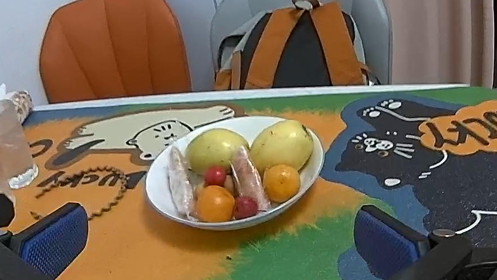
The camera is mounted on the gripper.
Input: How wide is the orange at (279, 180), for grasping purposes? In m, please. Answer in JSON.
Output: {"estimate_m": 0.038}
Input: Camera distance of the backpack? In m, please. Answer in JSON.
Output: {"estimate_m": 0.927}
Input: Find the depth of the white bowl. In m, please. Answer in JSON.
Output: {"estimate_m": 0.469}
